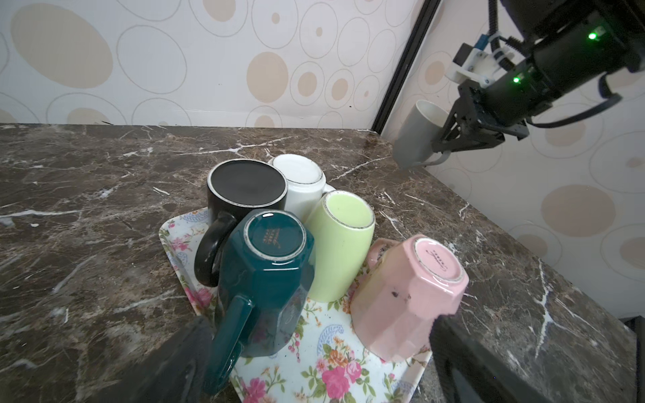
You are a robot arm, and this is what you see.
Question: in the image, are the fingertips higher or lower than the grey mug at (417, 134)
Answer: The fingertips are lower in the image.

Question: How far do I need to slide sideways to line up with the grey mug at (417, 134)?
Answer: 0.172 m right, roughly.

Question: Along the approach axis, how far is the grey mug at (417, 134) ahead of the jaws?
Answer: Something like 0.343 m.

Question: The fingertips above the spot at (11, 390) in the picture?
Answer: Yes.

